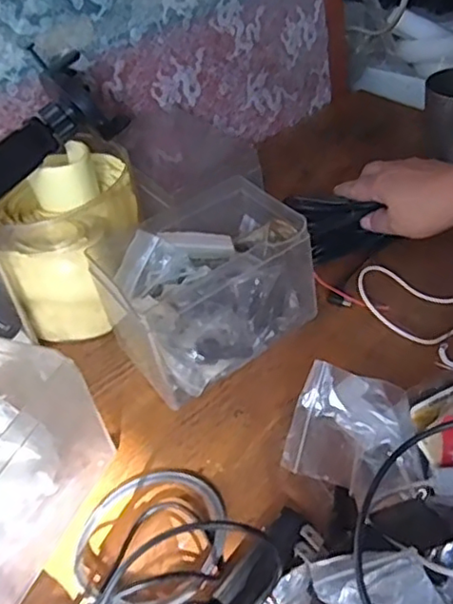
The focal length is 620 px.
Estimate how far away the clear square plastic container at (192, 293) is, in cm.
47.4
